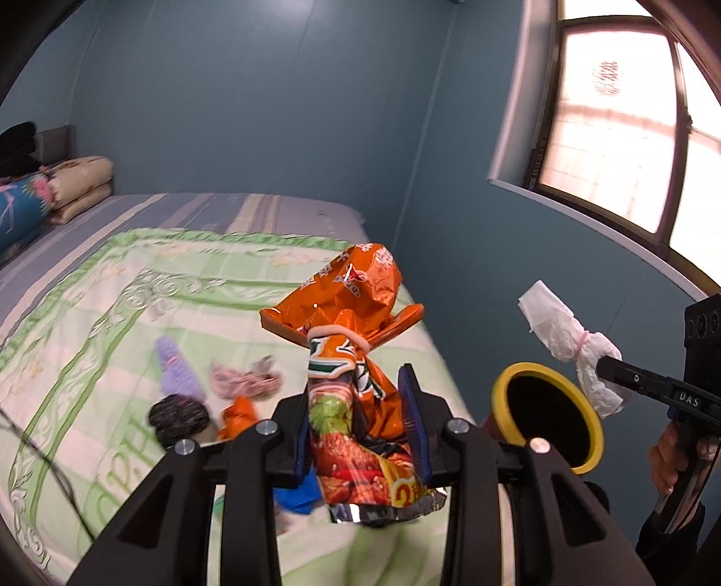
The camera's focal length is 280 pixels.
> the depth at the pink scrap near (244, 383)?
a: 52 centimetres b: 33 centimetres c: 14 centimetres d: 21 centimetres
b
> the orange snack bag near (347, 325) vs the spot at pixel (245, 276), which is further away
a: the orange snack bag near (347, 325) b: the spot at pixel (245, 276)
b
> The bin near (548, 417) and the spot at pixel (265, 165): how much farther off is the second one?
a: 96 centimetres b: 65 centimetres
a
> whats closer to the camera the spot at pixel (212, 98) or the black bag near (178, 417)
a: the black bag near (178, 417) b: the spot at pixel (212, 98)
a
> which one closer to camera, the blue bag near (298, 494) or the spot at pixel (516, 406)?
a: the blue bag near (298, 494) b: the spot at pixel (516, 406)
a
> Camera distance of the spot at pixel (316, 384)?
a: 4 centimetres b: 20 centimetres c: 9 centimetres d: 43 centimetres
c
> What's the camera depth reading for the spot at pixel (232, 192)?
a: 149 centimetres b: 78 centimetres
a
